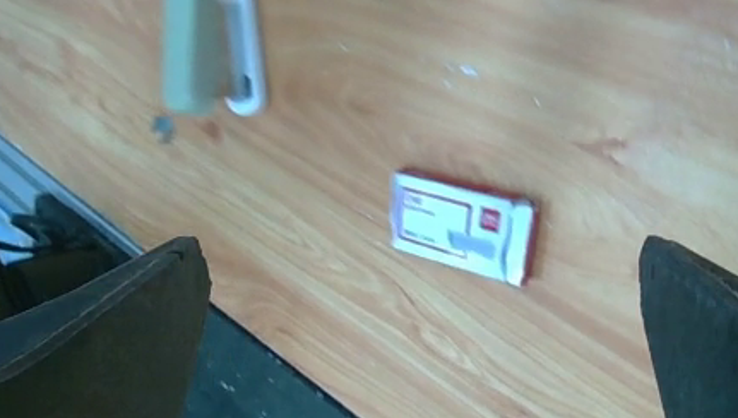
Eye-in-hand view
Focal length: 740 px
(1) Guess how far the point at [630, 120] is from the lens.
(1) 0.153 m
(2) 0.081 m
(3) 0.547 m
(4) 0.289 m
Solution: (4)
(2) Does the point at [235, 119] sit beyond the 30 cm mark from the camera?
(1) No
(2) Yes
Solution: (2)
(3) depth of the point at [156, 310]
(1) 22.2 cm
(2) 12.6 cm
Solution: (2)
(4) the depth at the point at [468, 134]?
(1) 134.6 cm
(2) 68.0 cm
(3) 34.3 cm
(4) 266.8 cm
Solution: (3)
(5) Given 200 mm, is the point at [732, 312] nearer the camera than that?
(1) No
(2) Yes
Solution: (2)
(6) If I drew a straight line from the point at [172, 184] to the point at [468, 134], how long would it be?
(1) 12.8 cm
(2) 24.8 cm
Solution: (2)
